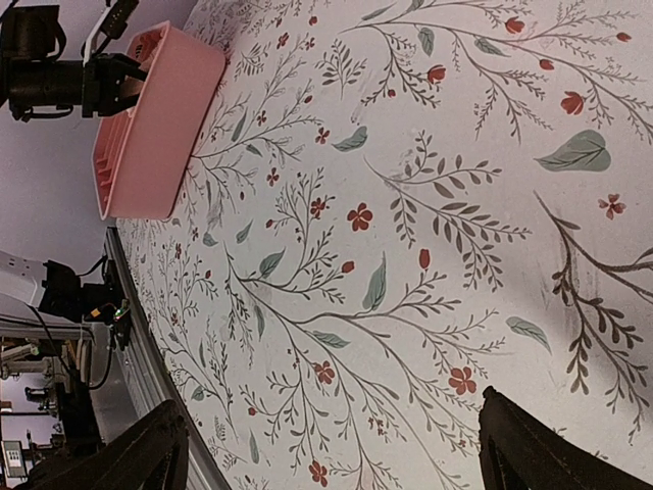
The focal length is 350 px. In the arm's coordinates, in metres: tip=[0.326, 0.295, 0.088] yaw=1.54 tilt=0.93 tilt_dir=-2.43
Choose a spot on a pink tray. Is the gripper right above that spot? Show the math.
Pink tray: pixel (153, 123)
Spot straight below the gripper: (446, 374)
Gap right in the picture ≈ -0.259 m
Gap up in the picture ≈ 0.224 m
Picture right, in the arm's axes = (cos(yaw), sin(yaw)) = (cos(1.54), sin(1.54)) = (0.031, 1.000)
Picture up, in the arm's axes = (-sin(yaw), cos(yaw)) = (-1.000, 0.031)
Move = gap right × picture right + gap up × picture up = -0.259 × (0.031, 1.000) + 0.224 × (-1.000, 0.031) = (-0.232, -0.252) m
Target = tip + move = (0.326, 0.295) + (-0.232, -0.252) = (0.094, 0.043) m
Distance to move = √((-0.232)² + (-0.252)²) = 0.343 m
Lined up (within 0.02 m)? 0.343 ≥ 0.02, so no
